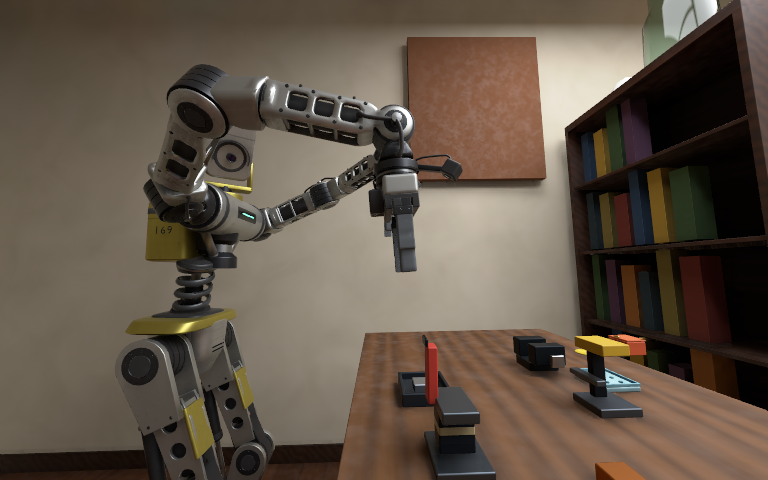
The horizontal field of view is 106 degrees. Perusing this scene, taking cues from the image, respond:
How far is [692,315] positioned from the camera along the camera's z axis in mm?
1098

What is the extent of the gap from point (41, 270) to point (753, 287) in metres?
3.43

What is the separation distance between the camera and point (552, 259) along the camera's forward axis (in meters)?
1.74

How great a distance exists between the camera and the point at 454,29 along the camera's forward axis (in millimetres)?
1878

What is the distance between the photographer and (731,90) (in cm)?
120.5

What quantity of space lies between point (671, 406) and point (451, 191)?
4.717ft

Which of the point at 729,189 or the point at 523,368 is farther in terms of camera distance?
the point at 729,189

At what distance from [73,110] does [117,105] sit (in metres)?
0.26

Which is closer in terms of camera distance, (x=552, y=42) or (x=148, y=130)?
(x=148, y=130)

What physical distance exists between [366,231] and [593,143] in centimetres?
135.7

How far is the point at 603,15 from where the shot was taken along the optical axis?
191.1 cm

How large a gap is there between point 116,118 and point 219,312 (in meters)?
1.73

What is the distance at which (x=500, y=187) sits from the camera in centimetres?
177.8

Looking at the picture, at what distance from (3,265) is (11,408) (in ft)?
2.58

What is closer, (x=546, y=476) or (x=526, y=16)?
(x=546, y=476)

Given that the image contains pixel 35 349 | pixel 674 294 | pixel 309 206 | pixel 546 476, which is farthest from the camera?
pixel 35 349

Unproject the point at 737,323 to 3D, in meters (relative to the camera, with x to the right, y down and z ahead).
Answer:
(1.443, 0.341, 1.198)

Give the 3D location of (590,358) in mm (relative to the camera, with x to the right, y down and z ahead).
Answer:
(317, 182, 451)

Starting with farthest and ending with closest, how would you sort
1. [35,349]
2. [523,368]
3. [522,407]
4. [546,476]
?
1. [35,349]
2. [523,368]
3. [522,407]
4. [546,476]

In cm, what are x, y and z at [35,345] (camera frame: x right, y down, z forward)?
(-193.2, 58.5, 162.7)

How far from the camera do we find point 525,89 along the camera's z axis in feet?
5.85

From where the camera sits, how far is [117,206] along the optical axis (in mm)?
1716

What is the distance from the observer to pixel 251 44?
6.028 feet
